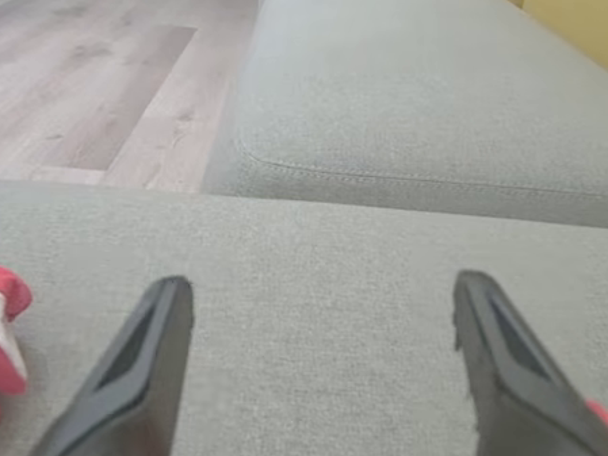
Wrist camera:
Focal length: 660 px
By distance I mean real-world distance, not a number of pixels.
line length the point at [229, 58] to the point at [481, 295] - 207.9 centimeters.
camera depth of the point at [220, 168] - 66.3 centimeters.
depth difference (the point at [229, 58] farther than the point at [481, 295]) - 199.1 centimeters.
